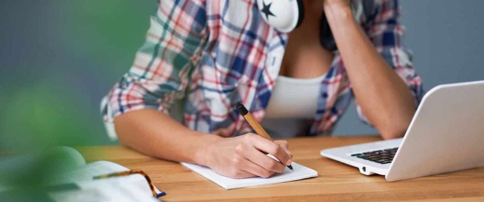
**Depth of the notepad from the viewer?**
Somewhere near 3.8 feet.

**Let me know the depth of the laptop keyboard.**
Its depth is about 4.1 feet.

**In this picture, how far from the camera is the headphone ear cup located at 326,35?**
Its depth is about 5.4 feet.

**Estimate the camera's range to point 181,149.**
That's 4.3 feet.

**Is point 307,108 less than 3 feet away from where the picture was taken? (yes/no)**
no

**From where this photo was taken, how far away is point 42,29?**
2.2 feet.

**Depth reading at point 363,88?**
I'd say 5.0 feet.

